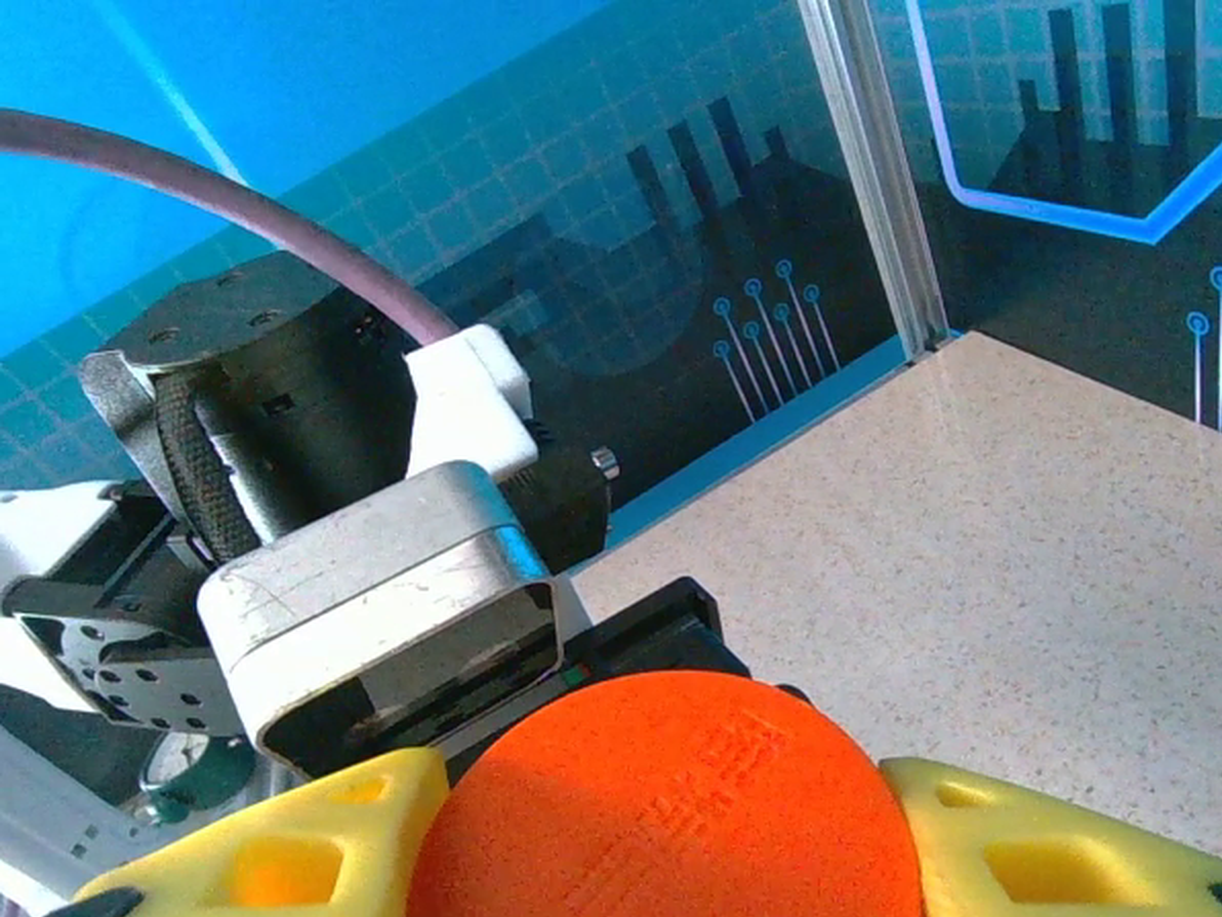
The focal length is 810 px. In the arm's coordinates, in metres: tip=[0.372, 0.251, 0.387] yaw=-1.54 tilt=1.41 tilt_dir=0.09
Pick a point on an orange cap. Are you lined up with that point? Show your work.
Orange cap: at (681, 825)
Where the gripper would land, going straight down: (671, 798)
Error right in the image ≈ 0.007 m
Error up in the image ≈ -0.012 m
Image right, in the arm's axes = (cos(yaw), sin(yaw)) = (cos(-1.54), sin(-1.54)) = (0.031, -1.000)
Image up, in the arm's axes = (-sin(yaw), cos(yaw)) = (1.000, 0.031)
Move = error right * image right + error up * image up = 0.007 * (0.031, -1.000) + (-0.012) * (1.000, 0.031) = (-0.012, -0.007) m
Target = tip + move = (0.372, 0.251) + (-0.012, -0.007) = (0.360, 0.244) m
Distance to move = sqrt((-0.012)^2 + (-0.007)^2) = 0.014 m
Lined up (within 0.02 m)? 0.014 < 0.02, so yes
